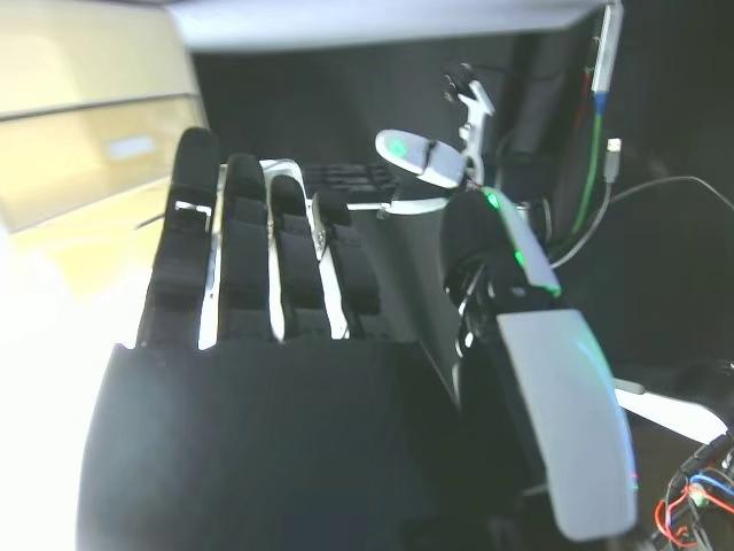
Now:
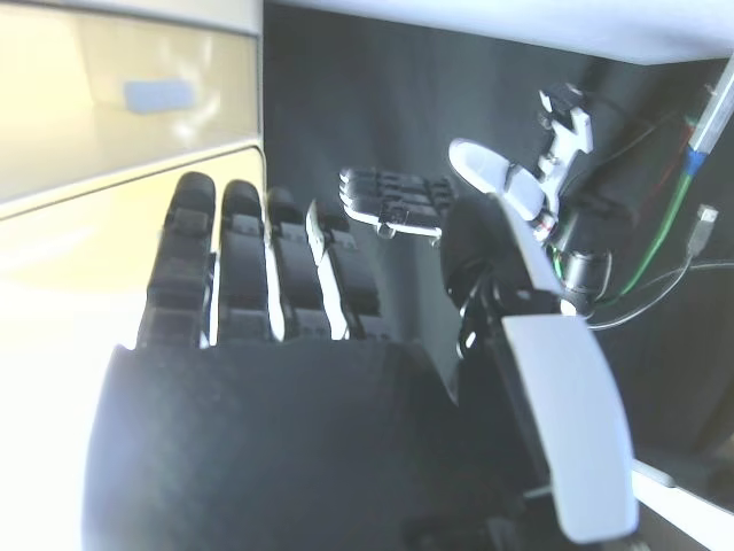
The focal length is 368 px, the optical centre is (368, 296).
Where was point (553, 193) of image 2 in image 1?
[476, 156]
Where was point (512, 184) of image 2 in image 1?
[433, 159]
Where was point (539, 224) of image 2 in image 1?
[468, 184]
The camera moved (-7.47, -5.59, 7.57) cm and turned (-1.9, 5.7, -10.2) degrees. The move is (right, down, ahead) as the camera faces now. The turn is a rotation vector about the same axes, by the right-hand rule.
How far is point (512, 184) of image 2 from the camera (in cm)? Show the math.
Match in image 1: (433, 159)
Lens distortion: small
Without the rotation = (433, 159) rotated by (1.9, -5.7, 10.2) degrees = (421, 158)
Parallax in x = 421 - 512 = -91 px
Pixels from centre = 421 - 368 = 53 px
Depth = (focal length * move right - pixels from centre * move ahead) / parallax = (368 * (-7.47) - 53 * 7.57) / (-91) = (-2748.96 - 401.21) / (-91) = -3150.17 / (-91) = 34.6 cm
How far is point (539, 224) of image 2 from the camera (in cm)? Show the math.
Match in image 1: (468, 184)
Lens distortion: small
Without the rotation = (468, 184) rotated by (1.9, -5.7, 10.2) degrees = (449, 190)
Parallax in x = 449 - 539 = -90 px
Pixels from centre = 449 - 368 = 81 px
Depth = (focal length * move right - pixels from centre * move ahead) / parallax = (368 * (-7.47) - 81 * 7.57) / (-90) = (-2748.96 - 613.17) / (-90) = -3362.13 / (-90) = 37.4 cm
